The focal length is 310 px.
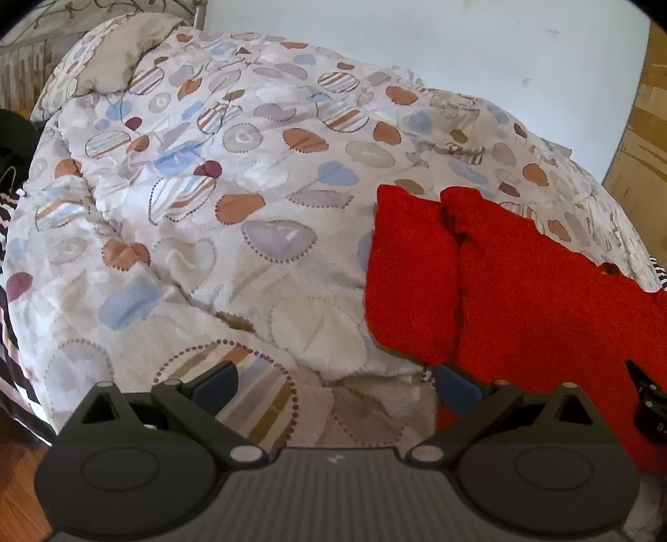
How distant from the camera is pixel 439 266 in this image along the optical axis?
8.29 inches

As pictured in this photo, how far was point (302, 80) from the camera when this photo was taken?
1.588ft

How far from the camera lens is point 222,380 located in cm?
11.6

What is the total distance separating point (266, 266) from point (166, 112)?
45.1cm

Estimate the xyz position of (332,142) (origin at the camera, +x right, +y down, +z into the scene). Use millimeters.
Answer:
(-6, -204, 395)

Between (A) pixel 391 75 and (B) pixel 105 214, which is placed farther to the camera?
(A) pixel 391 75

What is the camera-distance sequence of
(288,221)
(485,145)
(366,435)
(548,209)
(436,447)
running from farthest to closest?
(485,145)
(548,209)
(288,221)
(366,435)
(436,447)

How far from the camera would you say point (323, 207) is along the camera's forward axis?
27.6cm

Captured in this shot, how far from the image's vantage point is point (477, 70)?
1.041m

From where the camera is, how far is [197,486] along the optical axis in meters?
0.045

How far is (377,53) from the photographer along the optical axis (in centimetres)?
112.1

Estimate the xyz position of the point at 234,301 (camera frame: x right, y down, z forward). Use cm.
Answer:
(-6.9, 0.8, 20.2)

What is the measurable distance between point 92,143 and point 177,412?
1.858 feet

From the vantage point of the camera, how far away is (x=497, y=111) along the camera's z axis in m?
0.547

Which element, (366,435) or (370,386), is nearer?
(366,435)

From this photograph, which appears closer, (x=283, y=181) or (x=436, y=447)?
(x=436, y=447)

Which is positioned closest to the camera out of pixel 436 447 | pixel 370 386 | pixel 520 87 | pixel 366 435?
pixel 436 447

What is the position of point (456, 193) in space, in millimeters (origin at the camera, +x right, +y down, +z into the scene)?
(118, -95, 280)

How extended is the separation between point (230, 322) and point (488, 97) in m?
1.503

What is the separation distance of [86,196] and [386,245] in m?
0.395

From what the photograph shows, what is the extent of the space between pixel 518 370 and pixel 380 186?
0.185 m

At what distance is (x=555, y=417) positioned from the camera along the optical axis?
0.219ft

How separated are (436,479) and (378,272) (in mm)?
177
